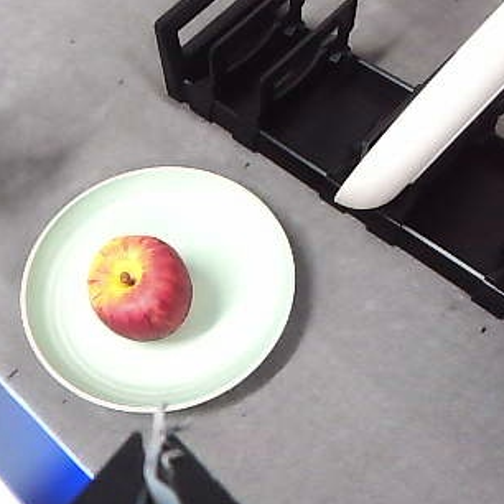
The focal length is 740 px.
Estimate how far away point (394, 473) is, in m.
0.471
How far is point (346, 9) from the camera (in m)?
0.555
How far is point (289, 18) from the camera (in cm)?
61.6
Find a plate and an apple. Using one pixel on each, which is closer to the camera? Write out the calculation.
Plate: at (231, 244), depth: about 55.6 cm
Apple: at (139, 285), depth: about 48.5 cm
Compare the depths: 48.5 < 55.6
Closer: apple
